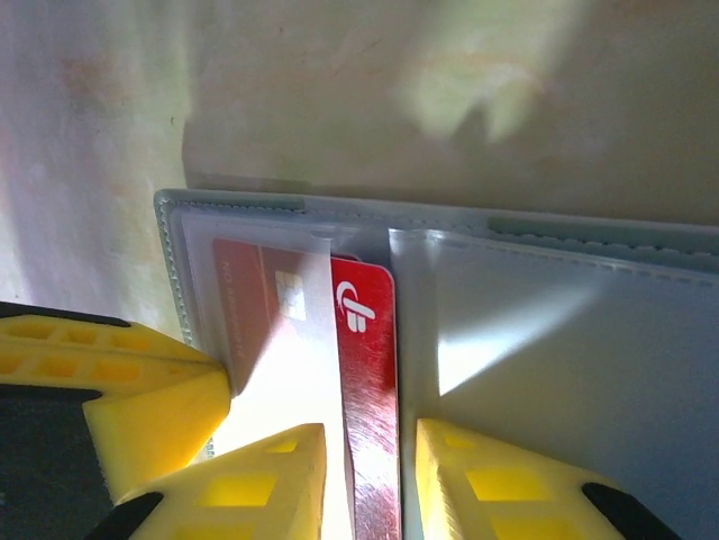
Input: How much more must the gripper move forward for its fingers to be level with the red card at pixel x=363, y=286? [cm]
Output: 0.7 centimeters.
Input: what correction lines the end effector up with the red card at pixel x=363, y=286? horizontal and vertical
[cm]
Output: Left by 0.2 centimeters; up by 3.3 centimeters.
